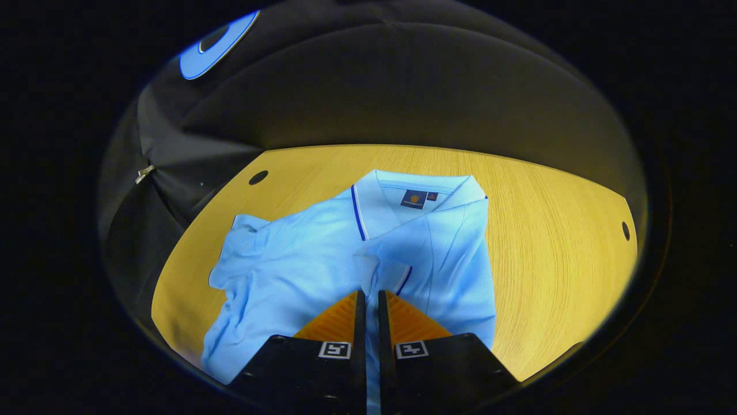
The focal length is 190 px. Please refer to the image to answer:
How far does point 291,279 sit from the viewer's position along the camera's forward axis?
17.7 cm

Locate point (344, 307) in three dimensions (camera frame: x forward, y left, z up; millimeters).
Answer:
(114, 18, -76)

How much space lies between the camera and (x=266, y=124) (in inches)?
12.48

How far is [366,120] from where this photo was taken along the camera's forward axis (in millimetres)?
276

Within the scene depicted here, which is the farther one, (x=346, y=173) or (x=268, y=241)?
(x=346, y=173)

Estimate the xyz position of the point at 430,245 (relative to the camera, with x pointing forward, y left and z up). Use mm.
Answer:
(176, -62, -38)

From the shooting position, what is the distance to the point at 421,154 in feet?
0.972

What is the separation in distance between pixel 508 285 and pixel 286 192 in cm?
34.2

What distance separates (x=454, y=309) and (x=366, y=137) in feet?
1.094

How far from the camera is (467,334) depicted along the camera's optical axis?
63mm

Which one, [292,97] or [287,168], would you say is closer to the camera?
[292,97]

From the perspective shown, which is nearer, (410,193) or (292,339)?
(292,339)

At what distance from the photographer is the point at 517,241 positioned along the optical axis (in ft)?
0.519

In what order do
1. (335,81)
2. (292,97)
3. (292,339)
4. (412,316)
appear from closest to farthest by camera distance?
(292,339) → (412,316) → (335,81) → (292,97)

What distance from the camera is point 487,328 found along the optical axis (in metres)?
0.104

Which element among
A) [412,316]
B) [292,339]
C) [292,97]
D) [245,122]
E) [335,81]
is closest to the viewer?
[292,339]

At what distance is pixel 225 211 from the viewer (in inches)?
11.57

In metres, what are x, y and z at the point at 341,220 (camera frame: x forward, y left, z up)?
(0.228, 0.034, -0.012)

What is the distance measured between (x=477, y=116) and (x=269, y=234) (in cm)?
34.7

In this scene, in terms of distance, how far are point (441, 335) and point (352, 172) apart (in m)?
0.275

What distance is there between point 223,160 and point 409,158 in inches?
21.67

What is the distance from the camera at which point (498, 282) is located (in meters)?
0.138

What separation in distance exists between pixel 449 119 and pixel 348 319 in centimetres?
29.7
